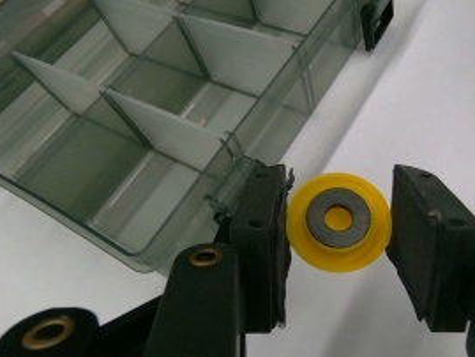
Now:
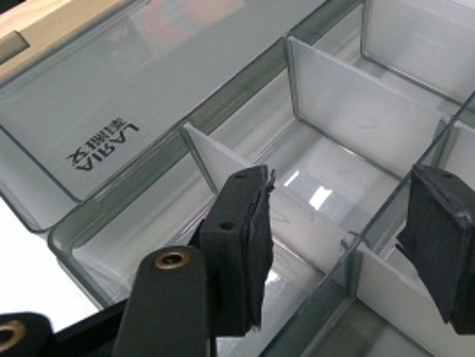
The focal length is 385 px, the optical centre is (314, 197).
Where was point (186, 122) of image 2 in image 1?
[13, 51]
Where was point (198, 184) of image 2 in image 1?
[59, 110]
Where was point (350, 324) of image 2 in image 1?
[153, 166]
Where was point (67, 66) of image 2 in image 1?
out of view
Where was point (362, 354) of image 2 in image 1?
[159, 180]
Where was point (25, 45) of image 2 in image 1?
out of view
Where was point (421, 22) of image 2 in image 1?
out of view
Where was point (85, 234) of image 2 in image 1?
out of view
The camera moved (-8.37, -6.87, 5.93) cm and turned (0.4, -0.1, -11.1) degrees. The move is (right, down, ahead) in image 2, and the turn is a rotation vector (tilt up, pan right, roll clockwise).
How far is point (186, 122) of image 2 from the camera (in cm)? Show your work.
Same point in image 1: (13, 51)
Lens distortion: small
With the camera's turn undone = (13, 51) rotated by (-0.4, 0.1, 11.1) degrees = (48, -1)
Parallax in x = 48 - 186 = -138 px
Pixels from centre = 48 - 314 = -266 px
Depth = (focal length × move right - pixels from centre × move ahead) / parallax = (385 × (-8.37) - (-266) × 5.93) / (-138) = (-3222.45 - (-1577.38)) / (-138) = -1645.07 / (-138) = 11.9 cm
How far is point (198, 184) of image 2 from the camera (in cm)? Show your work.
Same point in image 1: (59, 110)
Lens distortion: small
With the camera's turn undone = (59, 110) rotated by (-0.4, 0.1, 11.1) degrees = (82, 66)
Parallax in y = 66 - 184 = -118 px
Pixels from centre = 66 - 197 = -131 px
Depth = (focal length × move down - pixels from centre × move ahead) / parallax = (385 × (-6.87) - (-131) × 5.93) / (-118) = (-2644.95 - (-776.83)) / (-118) = -1868.12 / (-118) = 15.8 cm
